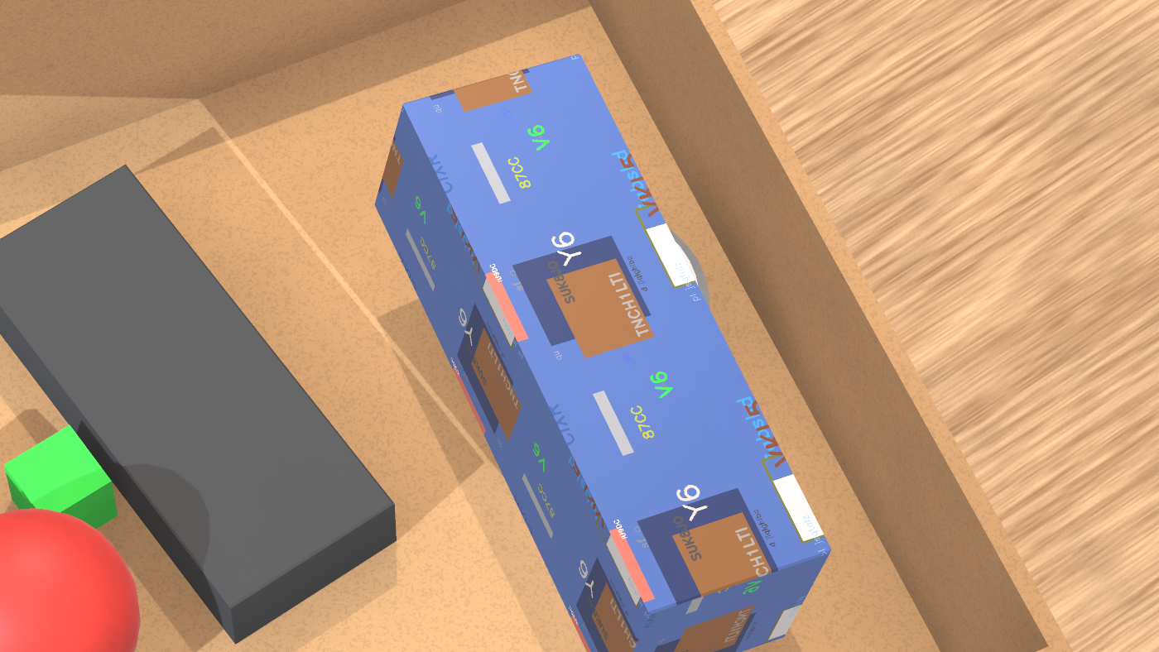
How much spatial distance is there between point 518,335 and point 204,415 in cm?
14.2

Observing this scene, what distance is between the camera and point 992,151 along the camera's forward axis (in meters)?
1.608

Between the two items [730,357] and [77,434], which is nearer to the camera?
[730,357]

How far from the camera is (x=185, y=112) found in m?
1.607

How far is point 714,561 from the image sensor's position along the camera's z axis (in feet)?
4.597

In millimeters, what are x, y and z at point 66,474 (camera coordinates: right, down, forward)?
(-187, 54, 1497)

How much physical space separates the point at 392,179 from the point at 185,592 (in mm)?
169

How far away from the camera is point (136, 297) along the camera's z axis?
1.529m

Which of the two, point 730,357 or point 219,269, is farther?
point 219,269

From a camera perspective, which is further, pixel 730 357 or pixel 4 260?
pixel 4 260

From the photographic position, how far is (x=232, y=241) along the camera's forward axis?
157.9 cm

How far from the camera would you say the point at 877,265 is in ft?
5.189

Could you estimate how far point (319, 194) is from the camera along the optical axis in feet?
5.215

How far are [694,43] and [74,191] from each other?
25.5 cm

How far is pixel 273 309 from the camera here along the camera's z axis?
1565 mm

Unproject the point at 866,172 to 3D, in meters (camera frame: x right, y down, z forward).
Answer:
(0.112, -0.060, 1.602)

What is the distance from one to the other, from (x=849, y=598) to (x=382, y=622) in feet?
0.563
